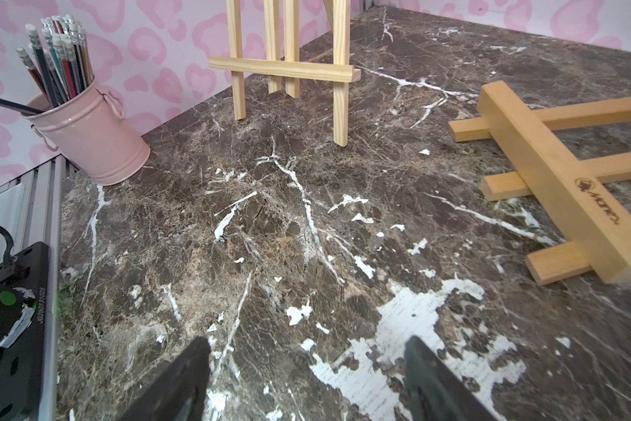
**Left or right of the gripper: the easel at column 597, row 251?**
right

**How far is the pink pencil bucket at column 85, row 128 from where the fingertips are? (in cm) No need to be exact.**
about 39 cm

**How far should I advance the hand so its fingertips are level with the easel at column 597, row 251? (in cm) No need to be exact.**
about 8 cm

